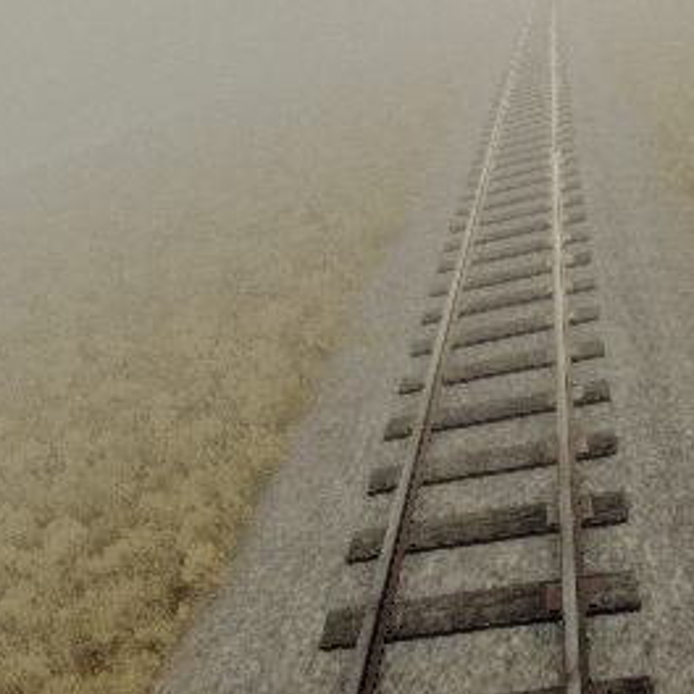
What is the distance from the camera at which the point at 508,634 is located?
232 inches

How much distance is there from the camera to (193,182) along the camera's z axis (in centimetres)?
3426

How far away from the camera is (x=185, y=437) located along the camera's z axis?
1186 cm

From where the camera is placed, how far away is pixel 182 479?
1134 centimetres

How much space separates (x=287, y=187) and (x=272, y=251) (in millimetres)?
7197

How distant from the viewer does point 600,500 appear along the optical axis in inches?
273

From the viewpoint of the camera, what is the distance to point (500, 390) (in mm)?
9540

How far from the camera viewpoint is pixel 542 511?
7062 mm

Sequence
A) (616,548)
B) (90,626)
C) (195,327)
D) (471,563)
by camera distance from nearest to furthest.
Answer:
(616,548) < (471,563) < (90,626) < (195,327)

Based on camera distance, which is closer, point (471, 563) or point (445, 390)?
point (471, 563)

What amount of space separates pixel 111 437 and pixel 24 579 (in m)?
3.06

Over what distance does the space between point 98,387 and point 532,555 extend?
36.0 feet

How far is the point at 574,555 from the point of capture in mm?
6115

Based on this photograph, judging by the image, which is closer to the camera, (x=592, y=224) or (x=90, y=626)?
(x=90, y=626)

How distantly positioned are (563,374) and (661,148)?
11827 mm

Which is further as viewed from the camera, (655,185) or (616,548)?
(655,185)

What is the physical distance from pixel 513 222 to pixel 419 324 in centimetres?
428

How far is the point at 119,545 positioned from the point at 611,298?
680 centimetres

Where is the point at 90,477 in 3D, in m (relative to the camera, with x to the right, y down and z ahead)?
(-3.22, 1.71, 11.05)

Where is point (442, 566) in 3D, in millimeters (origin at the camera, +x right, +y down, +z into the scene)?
(818, 1864, 6893)

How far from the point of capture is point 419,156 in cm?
2456

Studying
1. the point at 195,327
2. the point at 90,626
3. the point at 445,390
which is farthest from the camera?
the point at 195,327
